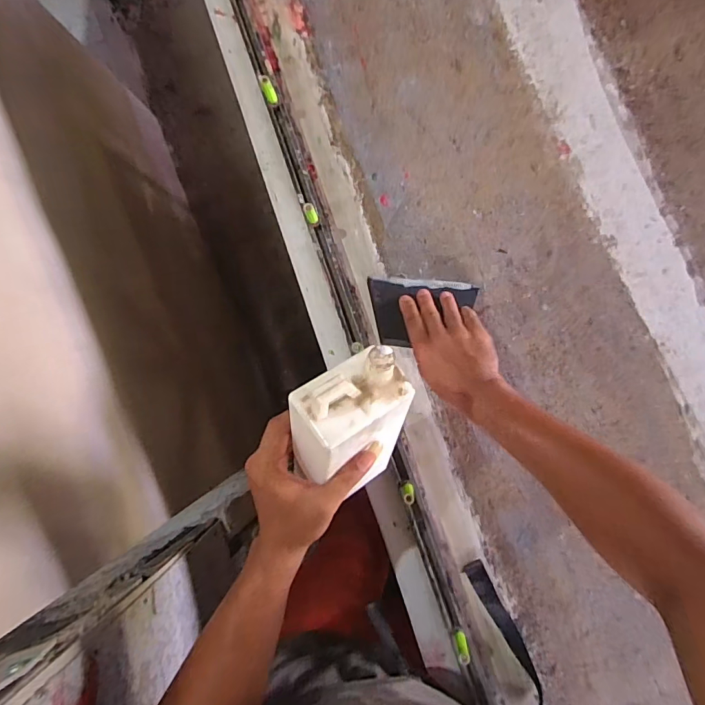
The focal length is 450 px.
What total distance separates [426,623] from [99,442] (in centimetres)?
47.6

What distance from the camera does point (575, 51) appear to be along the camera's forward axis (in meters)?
0.603

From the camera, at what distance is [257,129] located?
632 mm

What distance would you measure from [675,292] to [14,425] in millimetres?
807

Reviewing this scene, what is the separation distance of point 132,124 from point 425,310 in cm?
111.8

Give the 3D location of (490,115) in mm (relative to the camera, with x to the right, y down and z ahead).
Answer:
(200, -344, 613)

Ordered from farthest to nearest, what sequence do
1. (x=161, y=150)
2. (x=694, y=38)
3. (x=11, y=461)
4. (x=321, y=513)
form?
(x=161, y=150), (x=694, y=38), (x=11, y=461), (x=321, y=513)

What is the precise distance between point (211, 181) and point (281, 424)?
131.0 centimetres

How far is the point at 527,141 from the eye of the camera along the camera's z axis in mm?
610

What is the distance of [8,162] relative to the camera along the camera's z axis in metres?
0.657

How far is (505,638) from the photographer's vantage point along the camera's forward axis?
0.577 meters

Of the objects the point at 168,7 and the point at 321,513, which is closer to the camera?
the point at 321,513

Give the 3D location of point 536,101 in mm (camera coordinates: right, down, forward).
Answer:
(267, -365, 610)

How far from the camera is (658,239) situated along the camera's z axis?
59.1 centimetres

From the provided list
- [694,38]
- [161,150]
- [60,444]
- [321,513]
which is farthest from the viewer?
[161,150]

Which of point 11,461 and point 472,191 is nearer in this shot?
point 11,461

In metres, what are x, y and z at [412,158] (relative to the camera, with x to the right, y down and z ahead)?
(0.089, -0.282, 0.622)

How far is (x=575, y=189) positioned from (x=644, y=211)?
9.8 cm

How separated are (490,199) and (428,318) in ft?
0.710

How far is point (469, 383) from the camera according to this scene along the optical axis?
1.610 feet

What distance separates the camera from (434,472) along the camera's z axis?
0.609m

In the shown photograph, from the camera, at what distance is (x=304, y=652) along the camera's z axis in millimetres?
588

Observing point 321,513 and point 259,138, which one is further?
point 259,138
